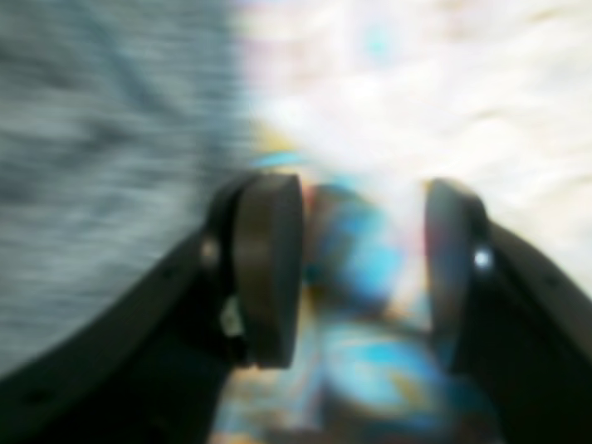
<question>What's the range from the camera to the point at (216, 249) in millimeters?</question>
<answer>90 millimeters</answer>
<question>Can you tell if the point at (261, 284) is more than 200 millimeters away from the camera? (Y/N)</question>
<answer>N</answer>
<question>If I'm looking through this camera, how far away is the point at (343, 8) in millimeters?</question>
<answer>140 millimeters</answer>
<question>Is the point at (25, 37) less than 80 millimeters from the camera? (Y/N)</question>
<answer>N</answer>
<question>How far is the point at (517, 129) from me, looking through this camera in millimeters?</question>
<answer>123 millimeters</answer>
<question>The point at (16, 186) and the point at (584, 101): which is further from the camera?</question>
<answer>the point at (16, 186)</answer>
<question>How far is the point at (261, 284) to the point at (16, 186) in millimeters?</question>
<answer>135 millimeters</answer>
